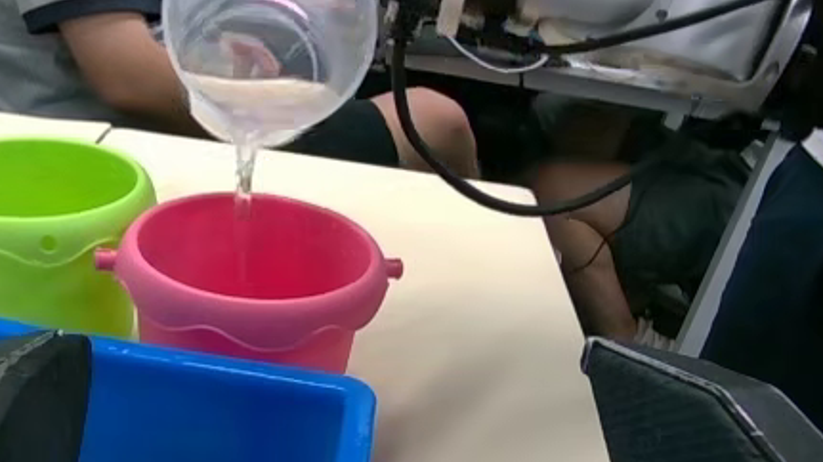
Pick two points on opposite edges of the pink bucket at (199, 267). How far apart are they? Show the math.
True span ~ 12.1 cm
Edges: (98, 252), (383, 296)
Apparent span = sqrt((383 - 98)**2 + (296 - 252)**2) = 288 px
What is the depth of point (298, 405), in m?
0.259
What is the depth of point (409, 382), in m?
0.402
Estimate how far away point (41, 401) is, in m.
0.077
